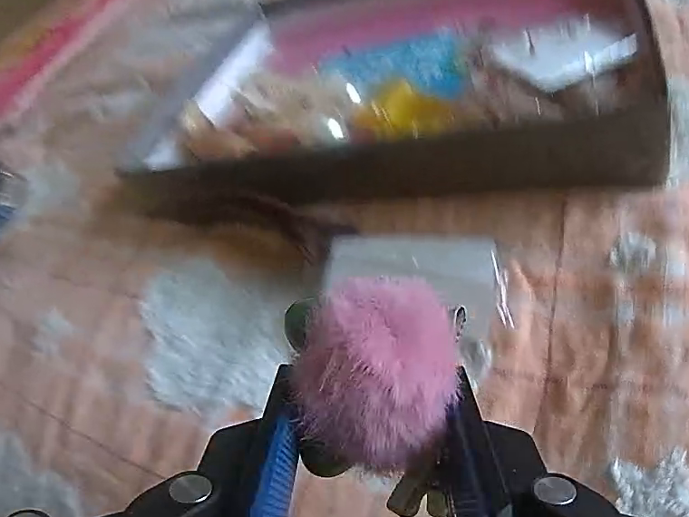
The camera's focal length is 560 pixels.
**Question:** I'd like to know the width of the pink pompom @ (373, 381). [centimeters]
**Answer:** 3.1 cm

